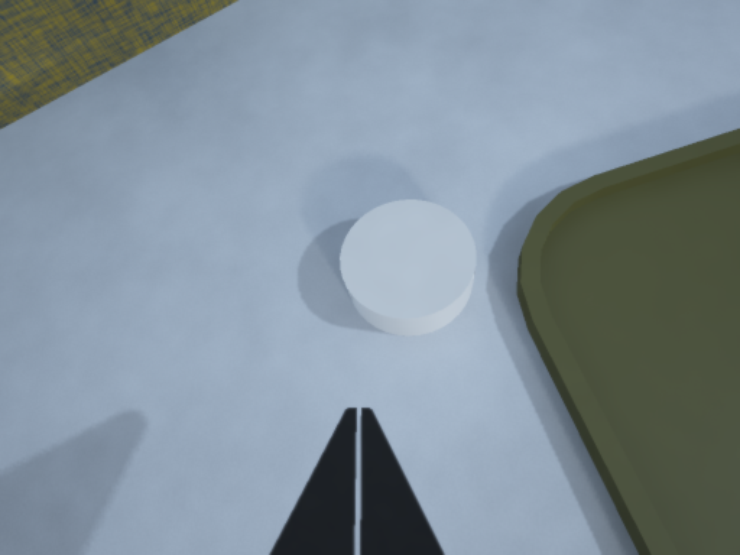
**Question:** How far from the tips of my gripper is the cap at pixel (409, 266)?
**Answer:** around 90 millimetres

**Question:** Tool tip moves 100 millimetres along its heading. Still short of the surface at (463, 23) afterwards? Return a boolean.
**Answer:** true

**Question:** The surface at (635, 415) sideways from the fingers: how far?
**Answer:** 93 millimetres to the right

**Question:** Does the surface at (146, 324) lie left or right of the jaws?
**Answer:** left

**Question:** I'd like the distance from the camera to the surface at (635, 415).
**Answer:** around 154 millimetres

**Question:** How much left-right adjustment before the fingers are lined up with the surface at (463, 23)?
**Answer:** 60 millimetres to the right

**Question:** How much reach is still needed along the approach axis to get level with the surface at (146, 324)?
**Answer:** around 103 millimetres

